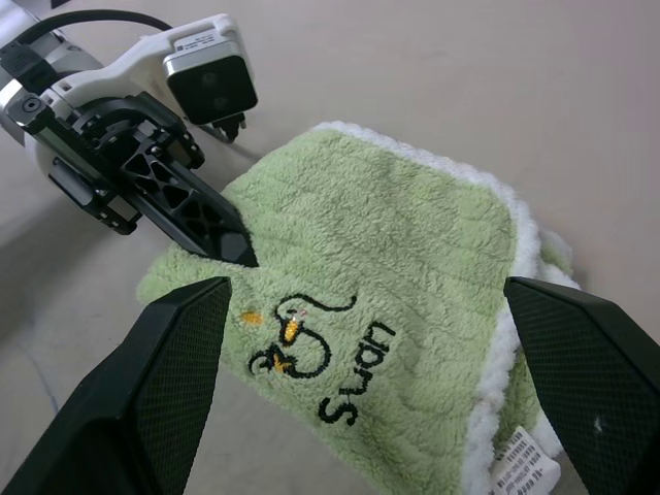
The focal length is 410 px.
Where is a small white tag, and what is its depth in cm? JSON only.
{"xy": [207, 38], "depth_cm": 18.9}
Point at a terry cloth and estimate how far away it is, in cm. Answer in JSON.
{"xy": [369, 324], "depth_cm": 14.4}
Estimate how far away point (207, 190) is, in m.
0.17
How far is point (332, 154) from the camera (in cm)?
18.7
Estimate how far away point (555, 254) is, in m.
0.18
